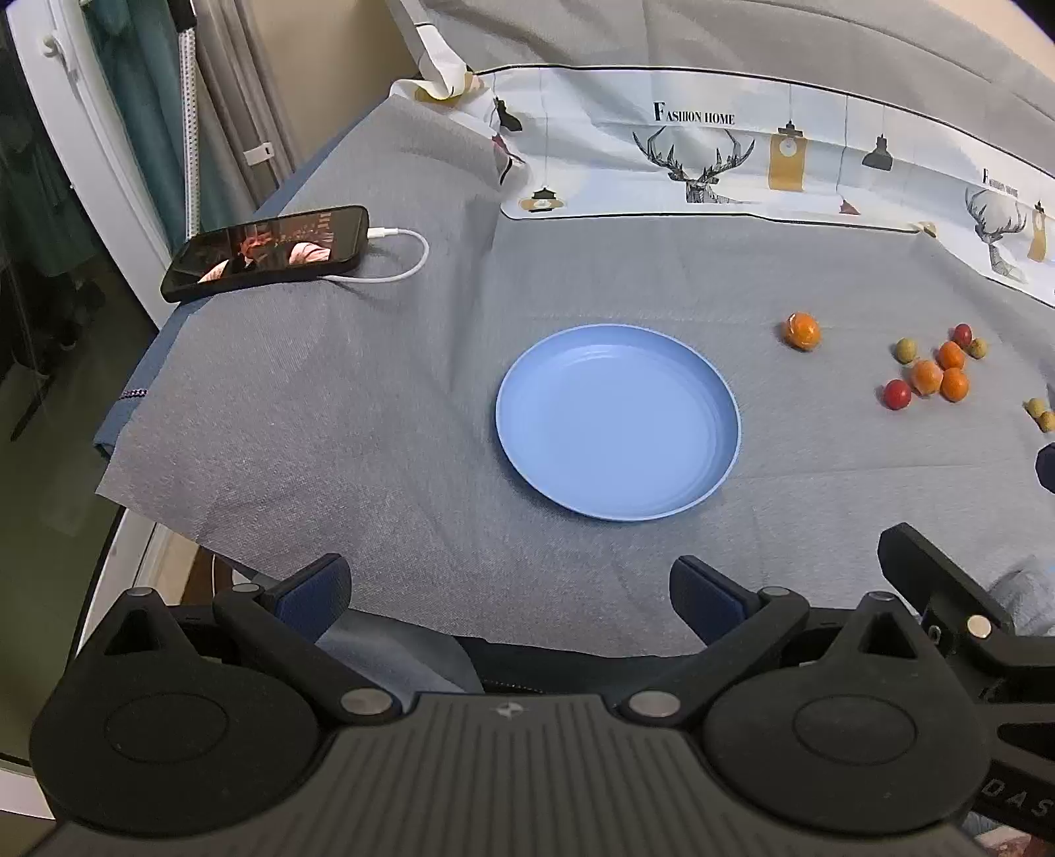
(1) From the camera's view, which side of the orange fruit seen at <800, 328> should you push, right or left, to slide it away from the phone?
A) right
B) left
Solution: B) left
(2) If the phone were turned to face away from the orange fruit seen at <800, 328>, which way would it face in the image, right or left?
A) right
B) left
Solution: B) left
